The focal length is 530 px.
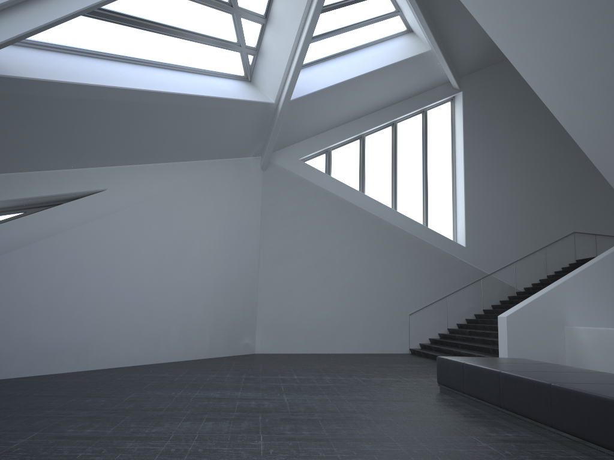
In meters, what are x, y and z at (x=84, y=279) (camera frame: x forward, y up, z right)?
(10.34, -0.96, -4.32)

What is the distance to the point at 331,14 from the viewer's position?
15045 millimetres

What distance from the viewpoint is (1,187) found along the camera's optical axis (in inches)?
361

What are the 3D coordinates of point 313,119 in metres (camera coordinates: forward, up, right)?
(16.60, 3.45, 0.22)

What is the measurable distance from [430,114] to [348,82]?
508cm

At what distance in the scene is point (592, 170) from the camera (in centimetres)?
2172

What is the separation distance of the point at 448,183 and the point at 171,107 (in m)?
11.7

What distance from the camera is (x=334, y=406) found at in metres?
7.04

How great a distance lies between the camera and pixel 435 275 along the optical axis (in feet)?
60.1

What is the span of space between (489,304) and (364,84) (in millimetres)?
8945

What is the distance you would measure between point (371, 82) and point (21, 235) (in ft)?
37.2

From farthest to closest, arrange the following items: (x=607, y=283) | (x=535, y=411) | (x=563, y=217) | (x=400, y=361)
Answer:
(x=563, y=217), (x=400, y=361), (x=607, y=283), (x=535, y=411)

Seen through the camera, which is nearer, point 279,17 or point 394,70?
point 279,17

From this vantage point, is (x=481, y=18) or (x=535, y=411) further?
(x=481, y=18)

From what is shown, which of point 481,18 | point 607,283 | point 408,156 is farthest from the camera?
point 408,156

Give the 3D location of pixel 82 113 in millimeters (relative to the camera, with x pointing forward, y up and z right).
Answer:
(9679, 2123, -4087)

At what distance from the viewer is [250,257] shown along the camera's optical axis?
1569 cm

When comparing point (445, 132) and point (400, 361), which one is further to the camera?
point (445, 132)

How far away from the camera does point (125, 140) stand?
11.1 m

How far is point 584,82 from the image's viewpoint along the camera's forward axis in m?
10.9

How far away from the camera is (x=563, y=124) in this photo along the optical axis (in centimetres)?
1296

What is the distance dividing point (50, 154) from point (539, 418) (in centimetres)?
897

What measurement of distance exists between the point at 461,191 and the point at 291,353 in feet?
28.3
